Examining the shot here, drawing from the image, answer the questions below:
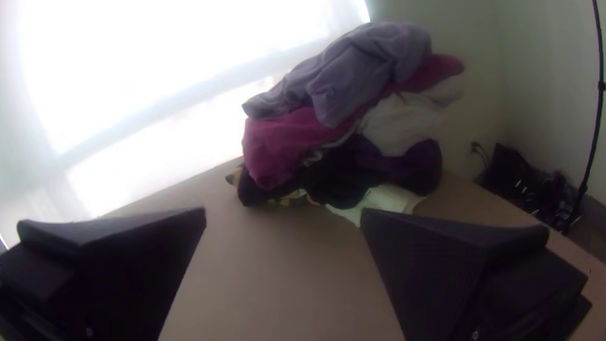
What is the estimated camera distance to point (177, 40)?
57.7 centimetres

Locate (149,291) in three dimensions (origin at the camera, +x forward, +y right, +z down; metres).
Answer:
(0.061, -0.046, 0.039)

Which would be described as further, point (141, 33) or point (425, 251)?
point (141, 33)

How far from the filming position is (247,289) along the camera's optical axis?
9.05 inches

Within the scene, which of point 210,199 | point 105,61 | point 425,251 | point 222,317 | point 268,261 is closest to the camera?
point 425,251

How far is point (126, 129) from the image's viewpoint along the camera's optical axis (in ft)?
2.06

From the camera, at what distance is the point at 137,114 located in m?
0.62

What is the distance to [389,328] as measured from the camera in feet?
0.52

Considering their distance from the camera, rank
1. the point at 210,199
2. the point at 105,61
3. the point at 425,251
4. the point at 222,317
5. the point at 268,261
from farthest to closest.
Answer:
the point at 105,61
the point at 210,199
the point at 268,261
the point at 222,317
the point at 425,251

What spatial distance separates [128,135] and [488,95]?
1070 millimetres

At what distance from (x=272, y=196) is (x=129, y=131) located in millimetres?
594

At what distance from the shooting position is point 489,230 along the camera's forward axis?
5.4 cm

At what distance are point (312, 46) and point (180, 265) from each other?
0.75m

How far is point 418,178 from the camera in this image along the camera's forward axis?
0.25 meters

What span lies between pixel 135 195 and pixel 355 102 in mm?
802

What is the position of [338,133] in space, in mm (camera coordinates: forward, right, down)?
(248, 36, -37)

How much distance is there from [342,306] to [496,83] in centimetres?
68.6

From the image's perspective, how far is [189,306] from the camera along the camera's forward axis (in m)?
0.22

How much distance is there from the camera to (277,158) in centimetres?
26.0

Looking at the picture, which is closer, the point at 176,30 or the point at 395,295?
the point at 395,295

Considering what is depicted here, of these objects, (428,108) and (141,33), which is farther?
(141,33)

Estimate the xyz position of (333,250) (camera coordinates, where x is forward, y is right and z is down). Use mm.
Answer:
(249, 32, 82)

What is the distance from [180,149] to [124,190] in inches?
10.36
